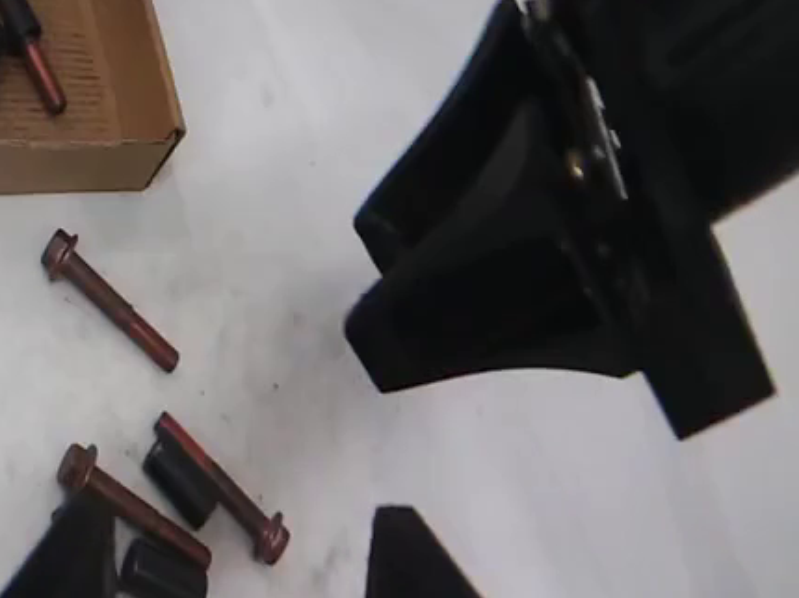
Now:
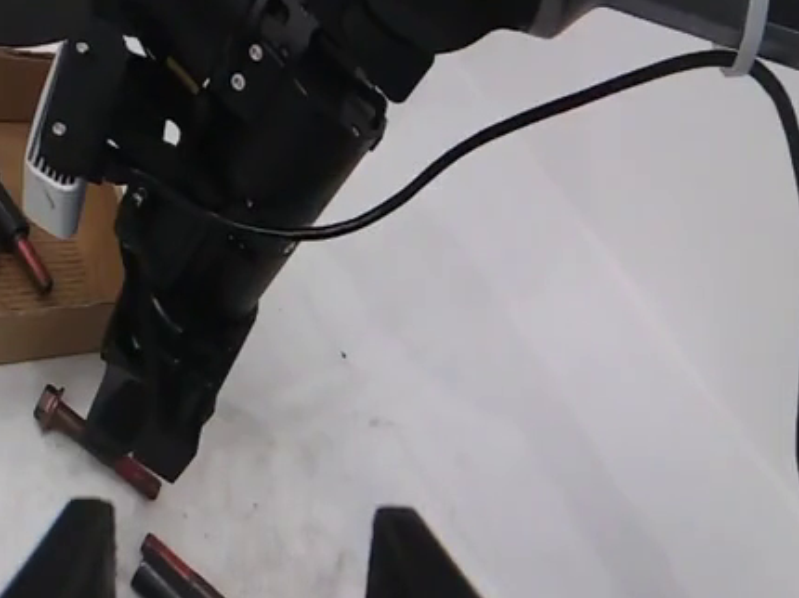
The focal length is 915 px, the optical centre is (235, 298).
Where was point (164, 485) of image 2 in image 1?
[182, 357]
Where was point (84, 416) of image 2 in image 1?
[98, 272]
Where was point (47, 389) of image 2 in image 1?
[58, 234]
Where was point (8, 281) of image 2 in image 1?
[14, 92]
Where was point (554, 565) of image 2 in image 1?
[570, 474]
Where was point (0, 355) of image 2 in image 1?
[8, 186]
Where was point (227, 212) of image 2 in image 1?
moved
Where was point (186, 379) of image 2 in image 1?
moved
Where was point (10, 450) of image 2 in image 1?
[13, 300]
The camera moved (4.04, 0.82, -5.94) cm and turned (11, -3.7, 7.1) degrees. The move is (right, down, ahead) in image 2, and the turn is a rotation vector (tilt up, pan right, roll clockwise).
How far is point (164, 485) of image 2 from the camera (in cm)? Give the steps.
Same point in image 1: (182, 357)
Lens distortion: small
Without the rotation = (182, 357) rotated by (-11, 3.7, -7.1) degrees = (259, 540)
Disparity in x = 259 − 164 = 95 px
Pixels from centre = 259 − 235 = 24 px
Depth = (focal length × move right − pixels from centre × move ahead) ÷ disparity = (915 × 4.04 − 24 × (-5.94)) ÷ 95 = (3696.6 − (-142.56)) ÷ 95 = 3839.16 ÷ 95 = 40.4 cm
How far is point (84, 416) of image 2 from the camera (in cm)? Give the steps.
Same point in image 1: (98, 272)
Lens distortion: small
Without the rotation = (98, 272) rotated by (-11, 3.7, -7.1) degrees = (165, 462)
Disparity in x = 165 − 84 = 81 px
Pixels from centre = 165 − 235 = -70 px
Depth = (focal length × move right − pixels from centre × move ahead) ÷ disparity = (915 × 4.04 − (-70) × (-5.94)) ÷ 81 = (3696.6 − 415.8) ÷ 81 = 3280.8 ÷ 81 = 40.5 cm
